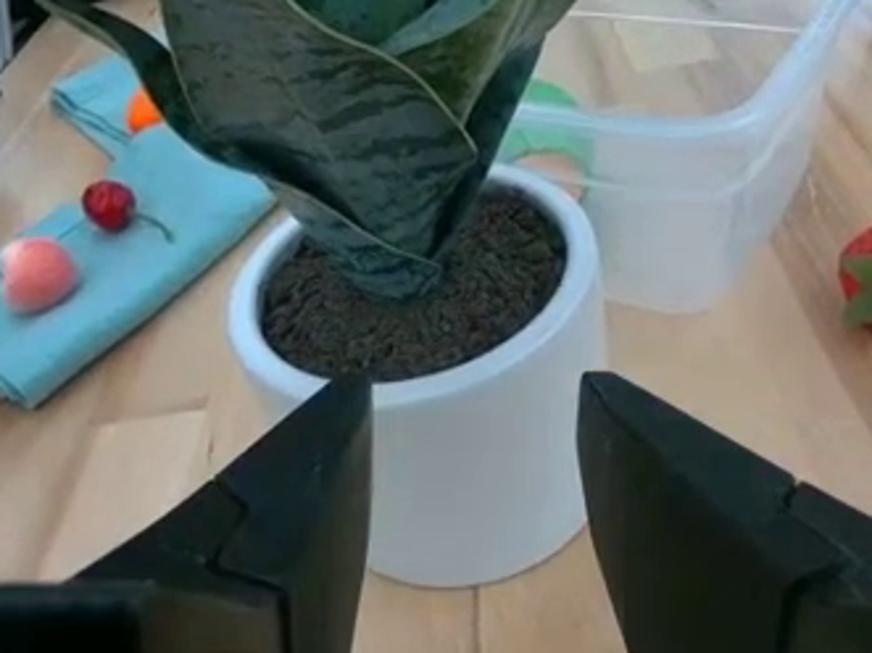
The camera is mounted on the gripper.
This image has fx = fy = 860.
The white plant pot at (417, 359) is located 95 mm from the end effector's fingertips.
